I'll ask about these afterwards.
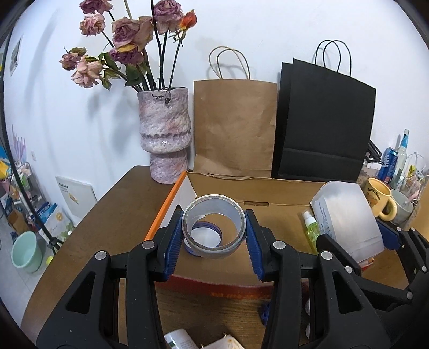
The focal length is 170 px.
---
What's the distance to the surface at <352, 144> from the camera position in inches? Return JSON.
{"result_in": 11}
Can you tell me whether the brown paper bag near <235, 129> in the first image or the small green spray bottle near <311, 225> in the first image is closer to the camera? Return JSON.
{"result": "small green spray bottle"}
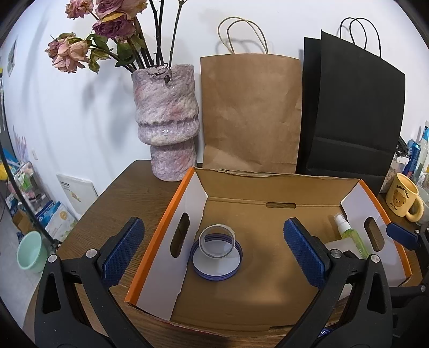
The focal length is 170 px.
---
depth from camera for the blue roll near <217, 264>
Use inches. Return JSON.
{"result_in": 7}
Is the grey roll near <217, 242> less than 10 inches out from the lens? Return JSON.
{"result": true}
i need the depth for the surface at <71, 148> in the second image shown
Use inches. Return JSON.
{"result_in": 21}
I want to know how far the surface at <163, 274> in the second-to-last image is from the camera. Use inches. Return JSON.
{"result_in": 2}
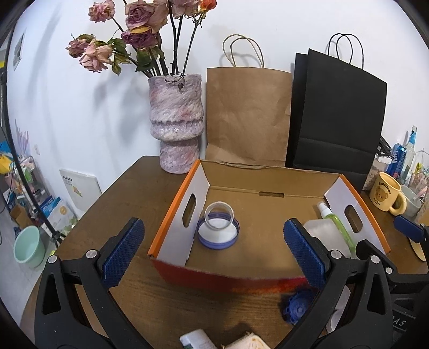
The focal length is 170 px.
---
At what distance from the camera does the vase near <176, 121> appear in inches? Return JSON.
{"result_in": 13}
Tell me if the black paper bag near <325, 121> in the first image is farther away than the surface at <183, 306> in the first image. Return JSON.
{"result": true}
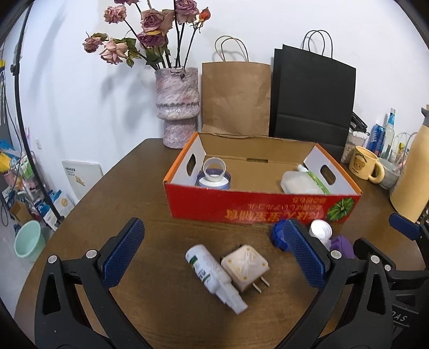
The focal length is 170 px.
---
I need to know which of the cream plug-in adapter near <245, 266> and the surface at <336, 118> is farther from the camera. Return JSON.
{"result": "surface at <336, 118>"}
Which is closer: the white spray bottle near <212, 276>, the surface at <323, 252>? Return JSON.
{"result": "surface at <323, 252>"}
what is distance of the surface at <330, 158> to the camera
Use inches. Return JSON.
{"result_in": 12}
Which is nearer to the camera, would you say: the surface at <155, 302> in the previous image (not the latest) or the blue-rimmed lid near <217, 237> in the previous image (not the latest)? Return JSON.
{"result": "surface at <155, 302> in the previous image (not the latest)"}
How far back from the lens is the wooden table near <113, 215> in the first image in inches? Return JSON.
{"result_in": 12}
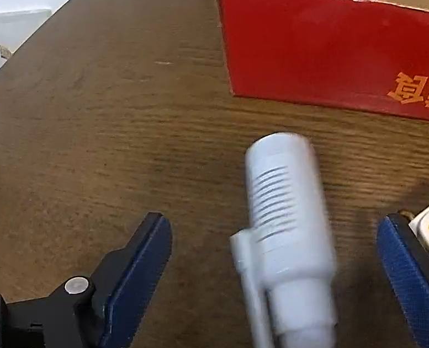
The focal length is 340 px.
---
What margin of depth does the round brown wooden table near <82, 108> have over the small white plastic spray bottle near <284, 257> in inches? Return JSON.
{"result_in": 4}
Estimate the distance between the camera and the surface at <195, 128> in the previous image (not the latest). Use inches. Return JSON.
{"result_in": 20}
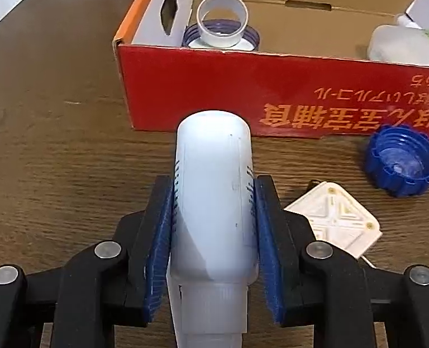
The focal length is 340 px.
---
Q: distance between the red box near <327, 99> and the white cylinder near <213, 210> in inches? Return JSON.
{"result_in": 5}
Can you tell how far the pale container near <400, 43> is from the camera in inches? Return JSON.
{"result_in": 10}
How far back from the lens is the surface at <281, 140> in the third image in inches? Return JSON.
{"result_in": 14}
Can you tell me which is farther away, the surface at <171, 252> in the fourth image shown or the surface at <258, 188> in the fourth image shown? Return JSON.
{"result": "surface at <258, 188> in the fourth image shown"}
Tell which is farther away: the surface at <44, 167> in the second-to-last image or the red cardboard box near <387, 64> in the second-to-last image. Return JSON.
{"result": "surface at <44, 167> in the second-to-last image"}
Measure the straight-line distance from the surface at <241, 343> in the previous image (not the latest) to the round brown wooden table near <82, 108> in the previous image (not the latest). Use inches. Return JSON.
{"result_in": 6}
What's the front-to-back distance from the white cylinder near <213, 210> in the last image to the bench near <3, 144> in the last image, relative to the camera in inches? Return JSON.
{"result_in": 4}
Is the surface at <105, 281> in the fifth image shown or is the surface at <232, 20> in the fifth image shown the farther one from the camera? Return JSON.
{"result": "surface at <232, 20> in the fifth image shown"}
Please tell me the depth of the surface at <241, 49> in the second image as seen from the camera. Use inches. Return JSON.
{"result_in": 11}
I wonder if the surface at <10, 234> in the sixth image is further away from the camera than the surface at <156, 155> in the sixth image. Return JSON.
{"result": false}
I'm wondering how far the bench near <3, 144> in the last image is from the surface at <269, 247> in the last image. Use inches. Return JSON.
{"result_in": 8}
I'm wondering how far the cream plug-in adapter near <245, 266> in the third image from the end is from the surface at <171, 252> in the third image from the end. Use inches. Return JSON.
{"result_in": 4}
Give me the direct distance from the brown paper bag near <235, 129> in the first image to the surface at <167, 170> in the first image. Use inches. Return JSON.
{"result_in": 8}
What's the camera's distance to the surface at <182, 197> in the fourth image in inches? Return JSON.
{"result_in": 9}
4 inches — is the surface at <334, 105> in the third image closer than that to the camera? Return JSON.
{"result": false}
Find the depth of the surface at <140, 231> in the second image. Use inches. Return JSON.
{"result_in": 4}
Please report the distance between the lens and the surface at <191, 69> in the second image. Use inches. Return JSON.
{"result_in": 10}
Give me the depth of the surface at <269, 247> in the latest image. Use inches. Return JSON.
{"result_in": 3}
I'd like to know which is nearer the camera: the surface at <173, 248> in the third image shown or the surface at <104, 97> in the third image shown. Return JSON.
{"result": "surface at <173, 248> in the third image shown"}
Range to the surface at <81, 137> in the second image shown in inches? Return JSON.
{"result_in": 19}
